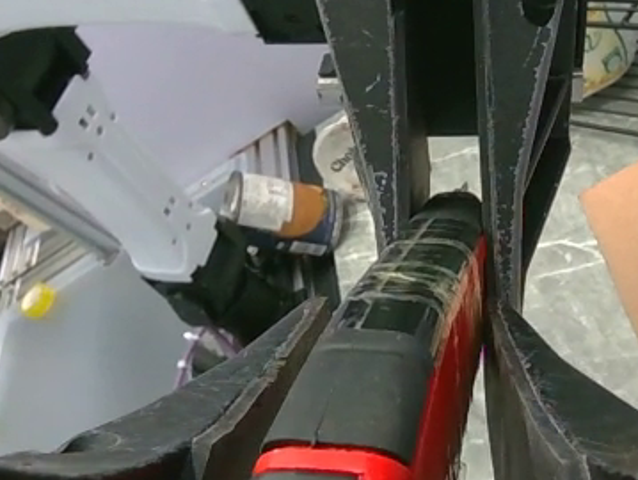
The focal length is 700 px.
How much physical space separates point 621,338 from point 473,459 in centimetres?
14.1

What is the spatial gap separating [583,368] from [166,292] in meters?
0.352

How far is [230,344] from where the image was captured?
0.704 meters

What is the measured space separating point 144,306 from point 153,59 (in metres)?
0.294

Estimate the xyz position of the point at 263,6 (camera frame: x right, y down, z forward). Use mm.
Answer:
(-22, -96, 291)

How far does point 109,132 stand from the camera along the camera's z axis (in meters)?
0.497

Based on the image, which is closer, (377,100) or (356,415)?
(356,415)

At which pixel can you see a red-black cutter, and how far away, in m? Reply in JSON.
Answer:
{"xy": [379, 409], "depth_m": 0.077}

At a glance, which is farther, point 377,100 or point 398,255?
point 377,100

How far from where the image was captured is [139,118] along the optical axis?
89.5 cm

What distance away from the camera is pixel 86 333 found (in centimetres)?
94.0

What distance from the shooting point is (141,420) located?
0.087 m

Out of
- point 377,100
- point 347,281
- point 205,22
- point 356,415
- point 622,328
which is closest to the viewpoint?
point 356,415

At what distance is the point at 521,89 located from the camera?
5.70 inches

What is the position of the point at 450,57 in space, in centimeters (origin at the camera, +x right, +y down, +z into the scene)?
(3.4, -4.7, 17.6)

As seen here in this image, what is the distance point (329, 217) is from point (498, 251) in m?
0.571

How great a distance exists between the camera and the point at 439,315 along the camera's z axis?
0.100 m

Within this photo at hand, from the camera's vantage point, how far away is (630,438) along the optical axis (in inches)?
2.94
